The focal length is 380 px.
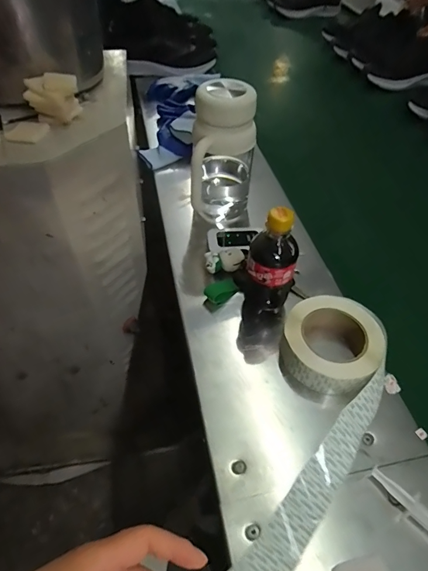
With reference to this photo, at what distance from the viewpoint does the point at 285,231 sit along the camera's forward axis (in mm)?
436

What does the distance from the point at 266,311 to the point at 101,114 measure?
1.188ft

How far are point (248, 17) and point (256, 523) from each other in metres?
1.942

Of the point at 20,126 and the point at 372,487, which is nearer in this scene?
the point at 372,487

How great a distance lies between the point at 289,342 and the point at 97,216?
33.6 centimetres

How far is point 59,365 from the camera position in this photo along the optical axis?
2.610ft

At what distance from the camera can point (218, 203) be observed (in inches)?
25.98

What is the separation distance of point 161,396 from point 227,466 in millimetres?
824

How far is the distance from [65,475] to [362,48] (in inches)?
59.20

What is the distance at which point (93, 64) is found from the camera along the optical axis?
58.3cm

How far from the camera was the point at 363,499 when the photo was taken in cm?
37.9

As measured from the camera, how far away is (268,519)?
0.372 m

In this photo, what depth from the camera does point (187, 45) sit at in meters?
1.038

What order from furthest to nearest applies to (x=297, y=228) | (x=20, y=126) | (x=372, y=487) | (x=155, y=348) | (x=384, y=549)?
(x=155, y=348) > (x=297, y=228) > (x=20, y=126) > (x=372, y=487) > (x=384, y=549)

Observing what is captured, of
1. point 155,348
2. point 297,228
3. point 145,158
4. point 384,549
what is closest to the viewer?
point 384,549

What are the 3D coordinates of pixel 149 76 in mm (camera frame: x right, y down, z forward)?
(-185, -599, 1093)

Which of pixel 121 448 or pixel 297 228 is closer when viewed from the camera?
pixel 297 228

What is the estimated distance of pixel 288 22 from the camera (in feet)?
5.040

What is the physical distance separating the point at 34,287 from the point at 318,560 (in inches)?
20.86

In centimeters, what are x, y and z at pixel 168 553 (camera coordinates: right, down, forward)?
(-3.1, 18.1, 25.8)

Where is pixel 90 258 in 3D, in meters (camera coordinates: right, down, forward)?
(-0.197, -0.043, 0.608)

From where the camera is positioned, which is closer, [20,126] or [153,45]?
[20,126]

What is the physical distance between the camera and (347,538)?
0.357 meters
